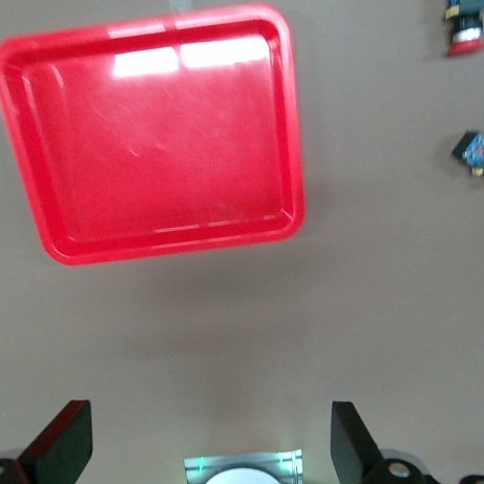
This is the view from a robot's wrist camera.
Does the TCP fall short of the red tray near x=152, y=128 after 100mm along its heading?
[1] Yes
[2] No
1

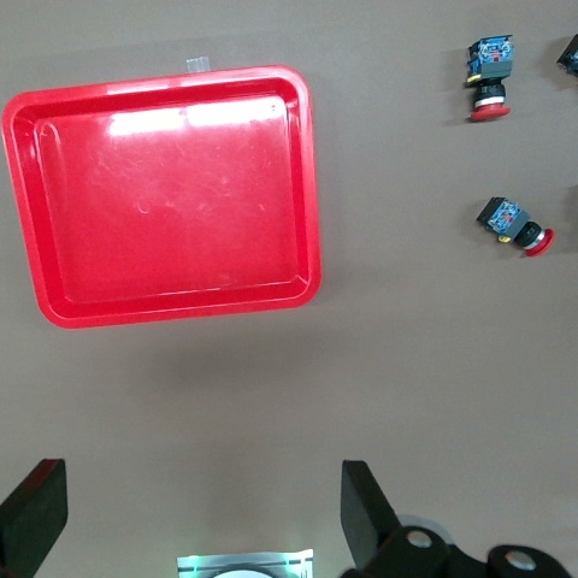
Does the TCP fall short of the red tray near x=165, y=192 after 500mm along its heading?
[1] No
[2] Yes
1

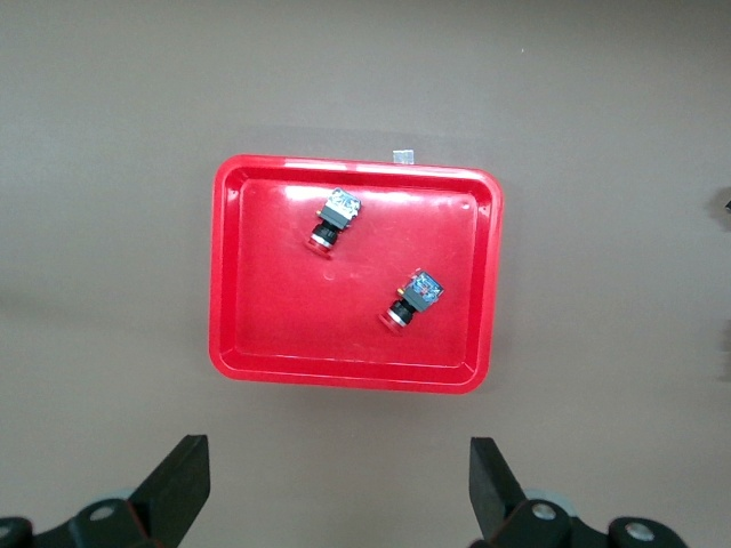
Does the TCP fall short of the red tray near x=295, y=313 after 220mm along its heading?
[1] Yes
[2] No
1

